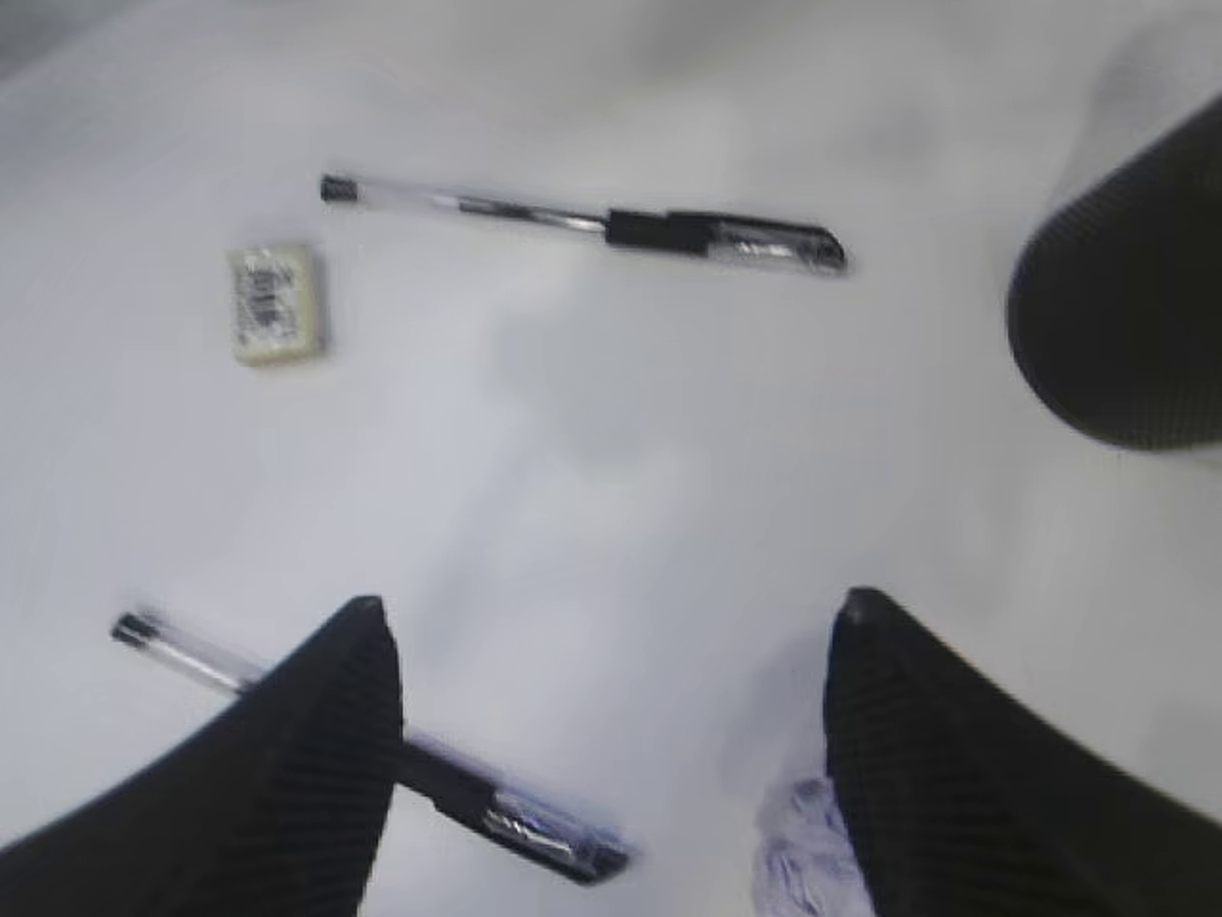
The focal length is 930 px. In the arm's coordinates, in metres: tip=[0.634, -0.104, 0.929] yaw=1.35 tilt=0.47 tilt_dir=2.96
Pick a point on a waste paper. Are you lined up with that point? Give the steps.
Waste paper: at (802, 849)
Spot straight below the gripper: (607, 534)
Gap right in the picture ≈ 0.045 m
Gap up in the picture ≈ -0.072 m
Picture right, in the arm's axes = (cos(yaw), sin(yaw)) = (cos(1.35), sin(1.35)) = (0.219, 0.976)
Picture up, in the arm's axes = (-sin(yaw), cos(yaw)) = (-0.976, 0.219)
Move = gap right * picture right + gap up * picture up = 0.045 * (0.219, 0.976) + (-0.072) * (-0.976, 0.219) = (0.080, 0.028) m
Target = tip + move = (0.634, -0.104) + (0.080, 0.028) = (0.714, -0.076) m
Distance to move = sqrt(0.080^2 + 0.028^2) = 0.085 m
Lined up (within 0.02 m)? 0.085 >= 0.02, so no
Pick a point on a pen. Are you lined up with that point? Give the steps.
Pen: at (499, 812)
Spot straight below the gripper: (607, 534)
Gap right in the picture ≈ -0.029 m
Gap up in the picture ≈ -0.071 m
Picture right, in the arm's axes = (cos(yaw), sin(yaw)) = (cos(1.35), sin(1.35)) = (0.219, 0.976)
Picture up, in the arm's axes = (-sin(yaw), cos(yaw)) = (-0.976, 0.219)
Move = gap right * picture right + gap up * picture up = -0.029 * (0.219, 0.976) + (-0.071) * (-0.976, 0.219) = (0.063, -0.044) m
Target = tip + move = (0.634, -0.104) + (0.063, -0.044) = (0.697, -0.148) m
Distance to move = sqrt(0.063^2 + (-0.044)^2) = 0.077 m
Lined up (within 0.02 m)? 0.077 >= 0.02, so no
